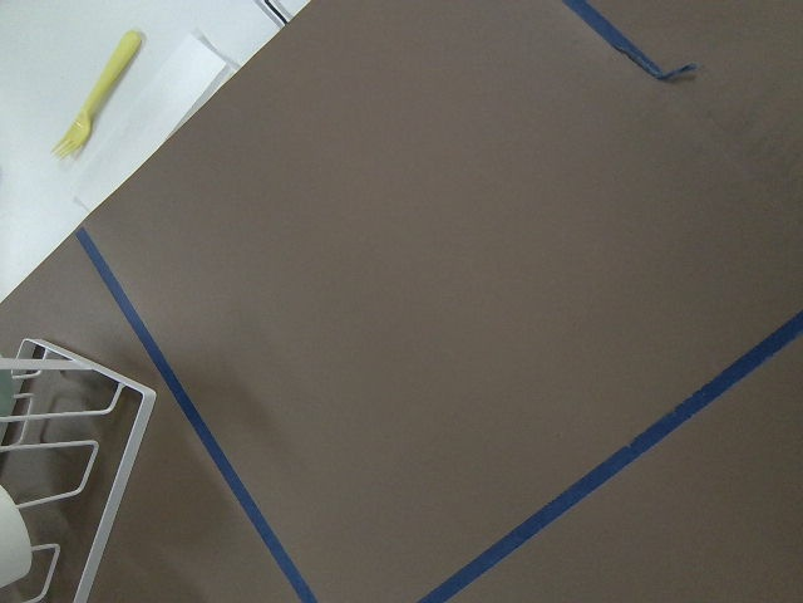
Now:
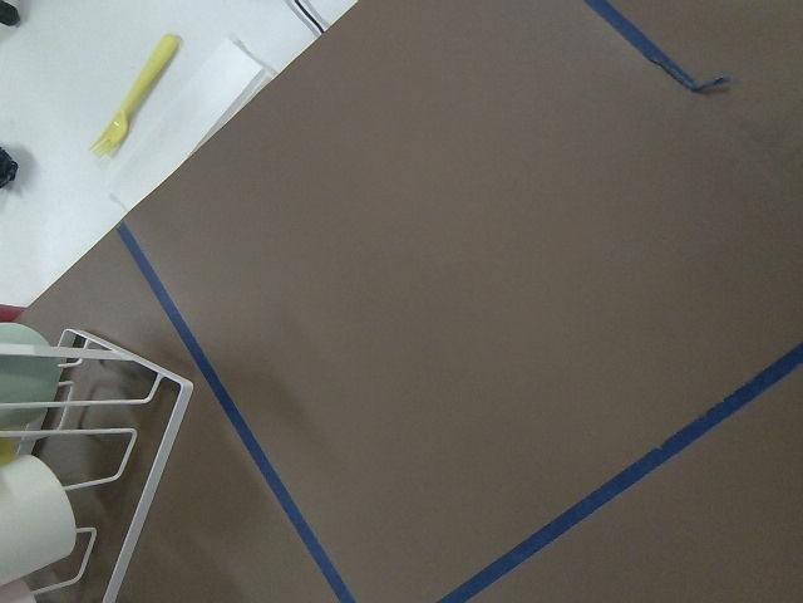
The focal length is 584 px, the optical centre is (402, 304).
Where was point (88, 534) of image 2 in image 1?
[51, 550]
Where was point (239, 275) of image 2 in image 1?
[200, 279]
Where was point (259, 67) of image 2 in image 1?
[223, 62]
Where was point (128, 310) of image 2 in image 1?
[88, 318]
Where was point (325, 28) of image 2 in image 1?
[288, 19]
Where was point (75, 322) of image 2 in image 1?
[35, 331]
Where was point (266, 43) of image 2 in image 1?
[230, 37]
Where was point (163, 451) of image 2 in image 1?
[126, 462]
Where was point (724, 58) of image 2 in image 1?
[690, 45]
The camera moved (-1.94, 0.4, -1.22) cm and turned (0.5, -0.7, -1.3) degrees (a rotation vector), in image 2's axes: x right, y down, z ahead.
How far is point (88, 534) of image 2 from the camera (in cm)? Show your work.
Same point in image 1: (51, 550)
Lens distortion: small
Corrected for the turn = (51, 550) rotated by (-0.5, 0.7, 1.3) degrees = (54, 546)
Parallax in x = 54 - 88 = -34 px
Pixels from centre = 54 - 402 = -348 px
Depth = (focal length × move right - pixels from centre × move ahead) / parallax = (584 × (-1.94) - (-348) × (-1.22)) / (-34) = (-1132.96 - 424.56) / (-34) = -1557.52 / (-34) = 45.8 cm
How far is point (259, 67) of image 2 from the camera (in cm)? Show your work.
Same point in image 1: (223, 62)
Lens distortion: small
Corrected for the turn = (223, 62) rotated by (-0.5, 0.7, 1.3) degrees = (237, 65)
Parallax in x = 237 - 259 = -22 px
Pixels from centre = 237 - 402 = -165 px
Depth = (focal length × move right - pixels from centre × move ahead) / parallax = (584 × (-1.94) - (-165) × (-1.22)) / (-22) = (-1132.96 - 201.3) / (-22) = -1334.26 / (-22) = 60.6 cm
